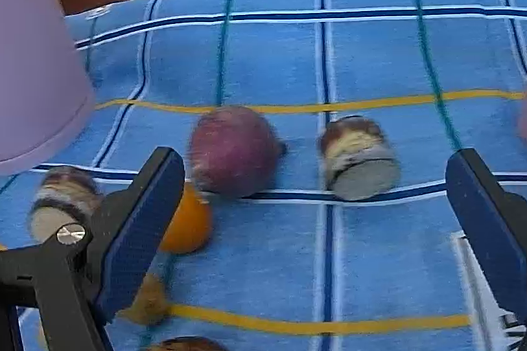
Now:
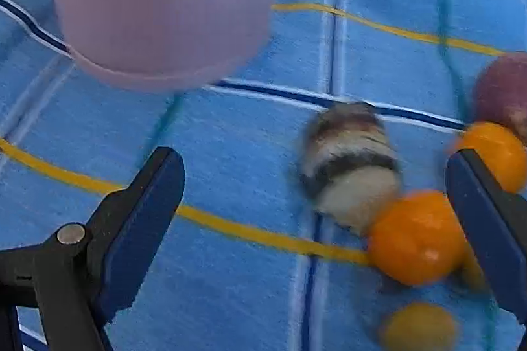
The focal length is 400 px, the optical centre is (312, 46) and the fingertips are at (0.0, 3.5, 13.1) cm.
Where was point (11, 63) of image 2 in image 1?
out of view
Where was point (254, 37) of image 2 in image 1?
[65, 132]
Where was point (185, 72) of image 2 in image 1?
[13, 159]
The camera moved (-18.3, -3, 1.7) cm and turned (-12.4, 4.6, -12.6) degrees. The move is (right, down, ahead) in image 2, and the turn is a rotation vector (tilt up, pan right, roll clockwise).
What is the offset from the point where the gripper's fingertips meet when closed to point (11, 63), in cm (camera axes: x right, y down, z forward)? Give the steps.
In image 1: out of view, so can't triangulate
Estimated depth ≈ 18.0 cm
Right of the camera ≈ -17.2 cm
Down from the camera ≈ 1.0 cm
From the fingertips = (right, down, depth) - fingertips = (-17.2, 1.0, 18.0) - (0.0, 3.5, 13.1) = (-17.2, -2.5, 4.9) cm
Between the fingers? no
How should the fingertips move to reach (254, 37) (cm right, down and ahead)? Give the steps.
In image 1: (65, 132)
Lens distortion: too large to triangulate
Estimated depth ≈ 22.2 cm
Right of the camera = (x - centre x) · depth / focal length = (254 - 312) · 22.2 / 400 = -3.2 cm
Down from the camera = (y - centre y) · depth / focal length = (37 - 46) · 22.2 / 400 = -0.5 cm
From the fingertips = (right, down, depth) - fingertips = (-3.2, -0.5, 22.2) - (0.0, 3.5, 13.1) = (-3.2, -4.0, 9.1) cm
Between the fingers? no
